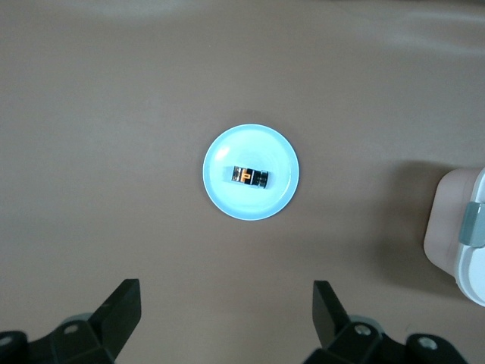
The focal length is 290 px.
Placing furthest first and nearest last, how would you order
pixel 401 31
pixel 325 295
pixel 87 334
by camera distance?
pixel 401 31, pixel 325 295, pixel 87 334

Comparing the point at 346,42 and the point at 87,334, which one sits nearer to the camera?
the point at 87,334

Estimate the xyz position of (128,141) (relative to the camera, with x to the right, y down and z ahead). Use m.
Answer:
(-0.233, -0.088, 0.586)

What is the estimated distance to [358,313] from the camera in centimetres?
59.6

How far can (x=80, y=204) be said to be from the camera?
0.59 meters

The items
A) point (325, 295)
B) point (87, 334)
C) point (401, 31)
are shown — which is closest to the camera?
point (87, 334)

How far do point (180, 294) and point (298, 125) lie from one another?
0.42m

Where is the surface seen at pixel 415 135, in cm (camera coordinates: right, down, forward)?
(33.7, -9.8, 57.5)

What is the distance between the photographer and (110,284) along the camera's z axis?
1.976ft

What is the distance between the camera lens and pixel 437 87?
56.9 cm

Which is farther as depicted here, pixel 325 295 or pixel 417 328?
pixel 417 328

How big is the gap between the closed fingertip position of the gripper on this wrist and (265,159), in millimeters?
433

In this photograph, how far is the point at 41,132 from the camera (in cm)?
58.8

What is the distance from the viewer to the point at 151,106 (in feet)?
1.91

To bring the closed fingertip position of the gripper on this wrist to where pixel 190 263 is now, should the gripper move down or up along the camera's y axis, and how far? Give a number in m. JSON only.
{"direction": "down", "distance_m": 0.097}

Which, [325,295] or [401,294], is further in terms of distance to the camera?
[401,294]

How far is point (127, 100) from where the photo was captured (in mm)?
581

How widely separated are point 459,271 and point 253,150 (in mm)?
391

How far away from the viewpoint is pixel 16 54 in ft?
1.90

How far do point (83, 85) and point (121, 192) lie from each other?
0.23 m

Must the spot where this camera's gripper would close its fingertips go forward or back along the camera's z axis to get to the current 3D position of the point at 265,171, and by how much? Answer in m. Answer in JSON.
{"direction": "forward", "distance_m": 0.406}

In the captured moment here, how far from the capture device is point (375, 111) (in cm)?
57.4

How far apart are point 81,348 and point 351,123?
0.58 metres

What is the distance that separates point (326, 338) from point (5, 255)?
71.9 cm

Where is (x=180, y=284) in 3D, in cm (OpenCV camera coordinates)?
(-13.1, 20.2, 60.0)

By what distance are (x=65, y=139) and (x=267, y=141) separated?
40.8 centimetres

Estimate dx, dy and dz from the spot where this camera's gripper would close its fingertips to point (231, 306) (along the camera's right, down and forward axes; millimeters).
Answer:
(-16, 185, 436)
